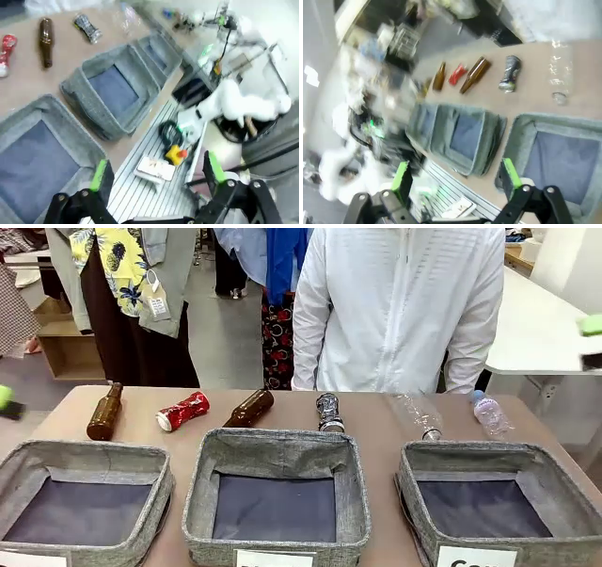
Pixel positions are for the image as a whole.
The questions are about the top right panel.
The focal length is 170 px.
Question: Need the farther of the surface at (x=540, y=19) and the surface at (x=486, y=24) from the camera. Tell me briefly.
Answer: It's the surface at (x=486, y=24).

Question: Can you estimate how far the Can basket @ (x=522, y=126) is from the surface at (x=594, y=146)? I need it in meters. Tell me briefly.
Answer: About 0.216m apart.

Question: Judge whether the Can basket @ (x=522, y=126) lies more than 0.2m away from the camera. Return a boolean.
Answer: True

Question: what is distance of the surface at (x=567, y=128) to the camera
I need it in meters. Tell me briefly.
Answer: Looks like 0.374m.

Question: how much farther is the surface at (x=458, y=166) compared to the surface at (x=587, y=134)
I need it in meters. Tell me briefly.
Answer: That's about 0.265m.

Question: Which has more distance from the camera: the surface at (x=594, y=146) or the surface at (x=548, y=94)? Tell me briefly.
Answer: The surface at (x=548, y=94) lies farther out.

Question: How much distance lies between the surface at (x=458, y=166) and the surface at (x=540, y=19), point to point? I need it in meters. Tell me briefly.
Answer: Looks like 0.605m.

